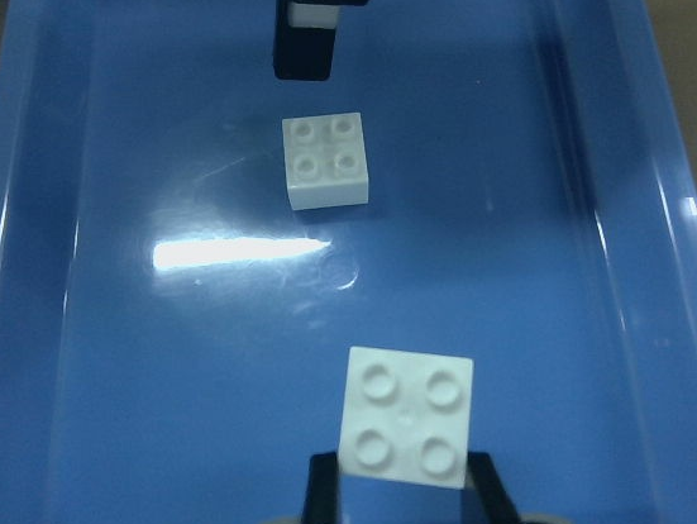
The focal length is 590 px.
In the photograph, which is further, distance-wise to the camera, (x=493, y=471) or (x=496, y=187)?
(x=496, y=187)

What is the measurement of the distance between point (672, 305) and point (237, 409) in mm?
159

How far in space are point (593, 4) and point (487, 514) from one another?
219 mm

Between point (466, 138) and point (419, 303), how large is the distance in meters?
0.076

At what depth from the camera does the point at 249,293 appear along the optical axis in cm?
23.0

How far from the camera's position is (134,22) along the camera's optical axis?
27.6cm

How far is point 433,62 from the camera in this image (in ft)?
0.865

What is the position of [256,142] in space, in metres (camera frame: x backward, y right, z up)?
(-0.253, -0.039, 0.051)

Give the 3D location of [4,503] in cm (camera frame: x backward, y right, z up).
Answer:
(-19.5, -11.5, -8.0)

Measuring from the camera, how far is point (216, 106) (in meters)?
0.259

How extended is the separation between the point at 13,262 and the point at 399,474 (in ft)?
0.538

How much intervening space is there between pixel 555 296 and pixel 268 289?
111 millimetres

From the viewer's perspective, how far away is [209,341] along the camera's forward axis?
224 millimetres

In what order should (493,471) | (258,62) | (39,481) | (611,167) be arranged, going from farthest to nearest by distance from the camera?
(258,62) > (611,167) > (39,481) > (493,471)

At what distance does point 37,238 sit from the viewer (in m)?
0.228

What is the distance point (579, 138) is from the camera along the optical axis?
24.9 centimetres

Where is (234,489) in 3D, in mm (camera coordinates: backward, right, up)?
(-206, -40, -80)

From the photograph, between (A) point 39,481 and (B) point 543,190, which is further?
(B) point 543,190

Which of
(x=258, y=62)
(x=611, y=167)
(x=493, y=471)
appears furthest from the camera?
(x=258, y=62)

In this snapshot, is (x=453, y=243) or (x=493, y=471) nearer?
(x=493, y=471)

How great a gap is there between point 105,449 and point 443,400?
0.134 metres

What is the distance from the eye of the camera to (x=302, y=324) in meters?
0.224

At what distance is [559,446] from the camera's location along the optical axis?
0.207 meters
